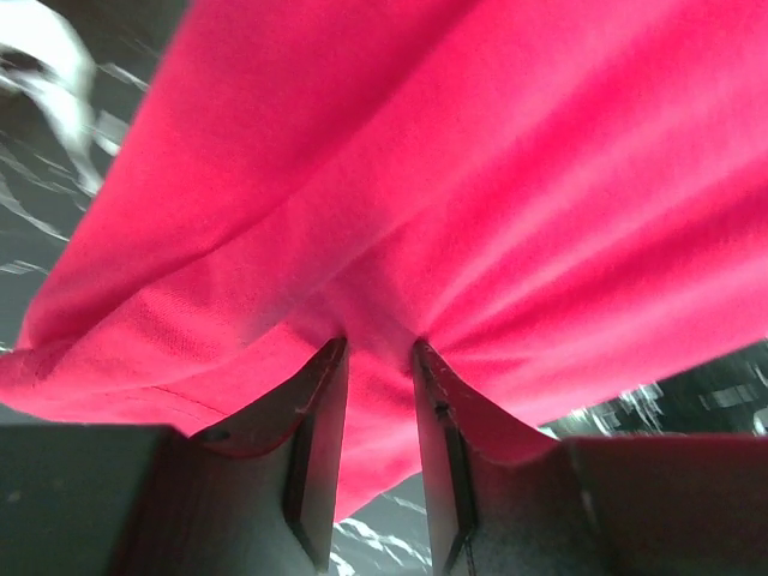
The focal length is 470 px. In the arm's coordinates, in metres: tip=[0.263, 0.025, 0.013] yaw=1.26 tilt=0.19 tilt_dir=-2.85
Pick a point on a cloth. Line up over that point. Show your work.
Cloth: pixel (521, 183)
Going straight down, the gripper lands at: (379, 353)
Gap right in the picture ≈ 0.033 m
Gap up in the picture ≈ 0.061 m
Picture right, in the arm's axes = (cos(yaw), sin(yaw)) = (cos(1.26), sin(1.26)) = (0.306, 0.952)
Picture up, in the arm's axes = (-sin(yaw), cos(yaw)) = (-0.952, 0.306)
Move = gap right × picture right + gap up × picture up = 0.033 × (0.306, 0.952) + 0.061 × (-0.952, 0.306) = (-0.048, 0.050) m
Target = tip + move = (0.263, 0.025) + (-0.048, 0.050) = (0.215, 0.075) m
Distance to move = √((-0.048)² + 0.050²) = 0.069 m
Lined up before the move (within 0.02 m)? 0.069 ≥ 0.02, so no
